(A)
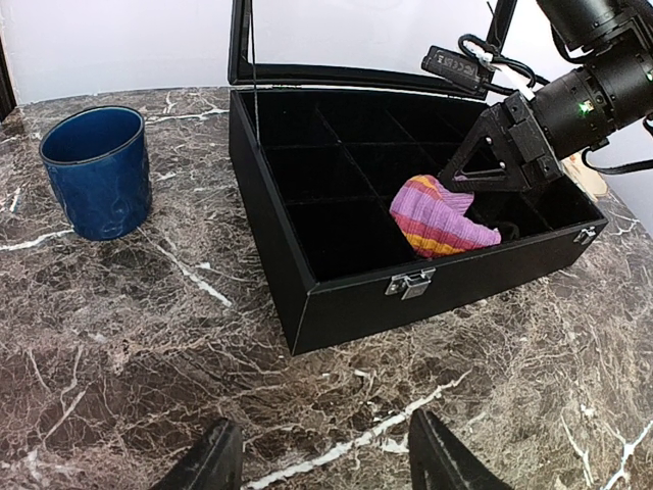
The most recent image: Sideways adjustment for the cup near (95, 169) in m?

Left 0.157 m

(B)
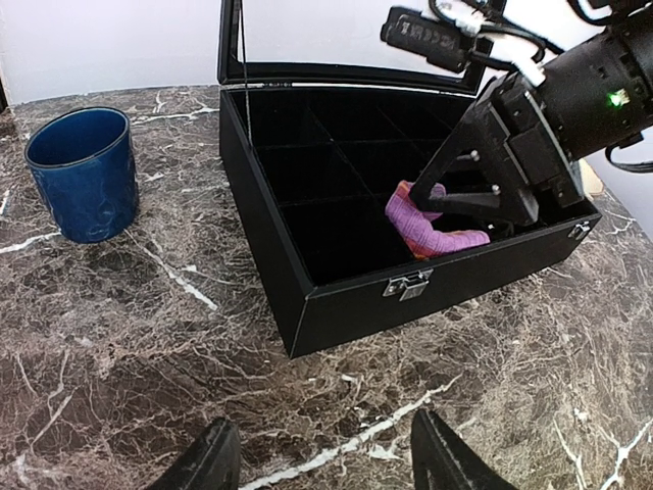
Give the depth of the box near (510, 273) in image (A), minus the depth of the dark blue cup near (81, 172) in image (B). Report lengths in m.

0.066 m

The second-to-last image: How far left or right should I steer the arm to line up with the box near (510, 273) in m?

Right 0.159 m

